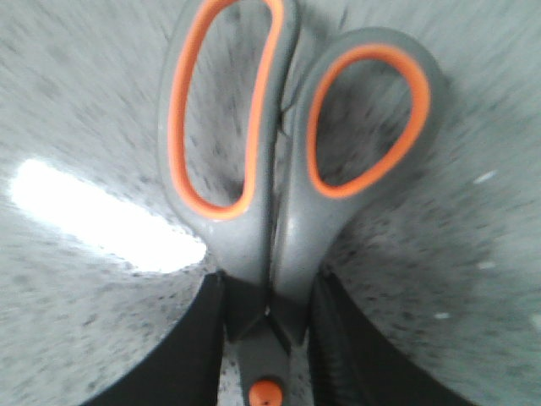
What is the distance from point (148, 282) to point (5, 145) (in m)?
0.071

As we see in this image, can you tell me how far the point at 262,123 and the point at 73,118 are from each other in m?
0.085

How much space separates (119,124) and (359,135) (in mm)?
88

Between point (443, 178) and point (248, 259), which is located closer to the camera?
point (248, 259)

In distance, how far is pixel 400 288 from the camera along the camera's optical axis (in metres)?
0.155

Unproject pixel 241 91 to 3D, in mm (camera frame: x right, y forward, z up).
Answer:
(-12, 151, 37)

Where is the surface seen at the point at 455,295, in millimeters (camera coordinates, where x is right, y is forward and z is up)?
(68, 155, -38)

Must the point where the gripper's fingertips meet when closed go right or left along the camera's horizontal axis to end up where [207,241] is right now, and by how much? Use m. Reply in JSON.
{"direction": "left", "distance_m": 0.017}

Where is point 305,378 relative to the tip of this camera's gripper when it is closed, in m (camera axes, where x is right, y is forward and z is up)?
(0.011, 0.038, -0.037)

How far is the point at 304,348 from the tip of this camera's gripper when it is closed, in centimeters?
4.5

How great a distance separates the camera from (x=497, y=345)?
0.156 meters

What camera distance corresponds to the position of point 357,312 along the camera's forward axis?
92mm

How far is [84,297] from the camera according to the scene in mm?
152

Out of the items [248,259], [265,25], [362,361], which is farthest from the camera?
[265,25]

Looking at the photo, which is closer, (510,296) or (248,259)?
(248,259)

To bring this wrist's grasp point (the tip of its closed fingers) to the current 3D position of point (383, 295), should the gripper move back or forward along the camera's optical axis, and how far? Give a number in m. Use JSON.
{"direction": "forward", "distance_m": 0.038}

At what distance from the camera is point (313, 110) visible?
10.2 centimetres

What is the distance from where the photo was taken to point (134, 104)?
0.496ft

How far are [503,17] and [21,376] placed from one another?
0.220m

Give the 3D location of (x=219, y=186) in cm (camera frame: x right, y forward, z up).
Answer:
(-2.0, 15.1, 0.3)

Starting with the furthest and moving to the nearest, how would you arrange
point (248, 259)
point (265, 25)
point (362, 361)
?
point (265, 25) → point (248, 259) → point (362, 361)

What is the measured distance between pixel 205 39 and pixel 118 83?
3.5 cm

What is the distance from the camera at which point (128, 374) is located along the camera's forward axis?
0.068 metres

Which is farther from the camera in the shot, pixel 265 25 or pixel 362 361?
pixel 265 25

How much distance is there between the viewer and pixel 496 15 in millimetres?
153

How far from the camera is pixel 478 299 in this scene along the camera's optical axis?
0.511 feet
